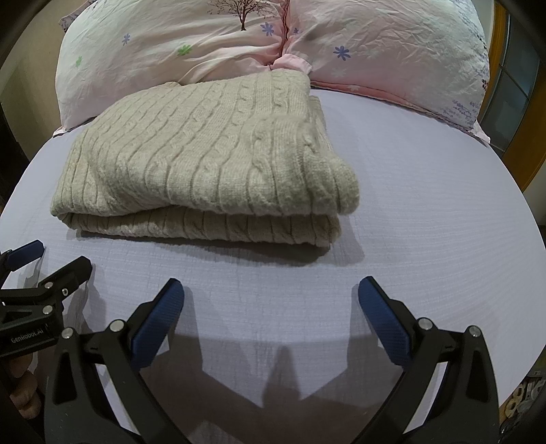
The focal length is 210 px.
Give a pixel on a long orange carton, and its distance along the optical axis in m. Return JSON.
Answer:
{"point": null, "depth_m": null}
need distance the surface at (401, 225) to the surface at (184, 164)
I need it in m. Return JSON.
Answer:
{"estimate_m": 0.147}
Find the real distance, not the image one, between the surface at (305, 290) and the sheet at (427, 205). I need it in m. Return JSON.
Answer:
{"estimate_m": 0.133}
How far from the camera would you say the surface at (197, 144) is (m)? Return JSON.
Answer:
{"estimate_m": 0.102}
